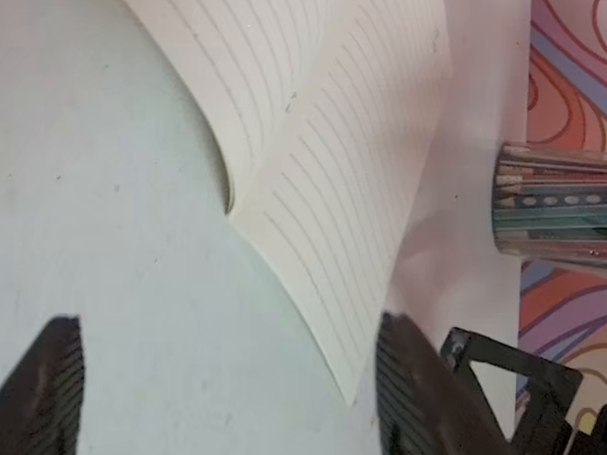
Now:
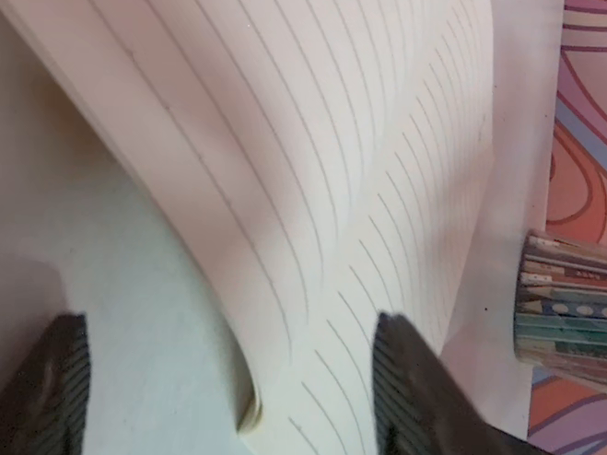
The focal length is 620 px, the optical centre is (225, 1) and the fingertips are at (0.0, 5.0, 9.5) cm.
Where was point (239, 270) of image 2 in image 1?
[219, 102]
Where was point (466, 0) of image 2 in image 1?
out of view
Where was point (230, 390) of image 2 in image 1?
[217, 181]
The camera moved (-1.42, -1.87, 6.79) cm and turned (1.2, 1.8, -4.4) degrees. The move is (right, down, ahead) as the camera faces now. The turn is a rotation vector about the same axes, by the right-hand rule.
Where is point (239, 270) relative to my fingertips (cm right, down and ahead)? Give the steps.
Match in image 1: (219, 102)
Lens distortion: small
Corrected for the turn = (219, 102) rotated by (-1.2, -1.8, 4.4) degrees = (191, 114)
Disparity in y = 114 − 270 = -156 px
Pixels from centre = 114 − 1 = 113 px
Depth = (focal length × move down − pixels from centre × move ahead) / disparity = (620 × (-1.87) − 113 × 6.79) / (-156) = (-1159.4 − 767.27) / (-156) = -1926.67 / (-156) = 12.4 cm
Right of the camera ≈ 0.3 cm
Down from the camera ≈ 5.0 cm
Offset = (right, down, depth) − fingertips = (0.3, 5.0, 12.4) − (0.0, 5.0, 9.5) = (0.3, 0.0, 2.9) cm
Between the fingers? no
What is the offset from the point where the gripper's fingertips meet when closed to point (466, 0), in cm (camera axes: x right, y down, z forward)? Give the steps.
Match in image 1: out of view, so can't triangulate
Depth by eye ≈ 26.5 cm
Right of the camera = (x − centre x) × depth / focal length = (466 − 225) × 26.5 / 620 = 10.3 cm
Down from the camera = (y − centre y) × depth / focal length = (0 − 1) × 26.5 / 620 = 0.0 cm
Offset = (right, down, depth) − fingertips = (10.3, 0.0, 26.5) − (0.0, 5.0, 9.5) = (10.3, -5.0, 17.0) cm
Between the fingers? no
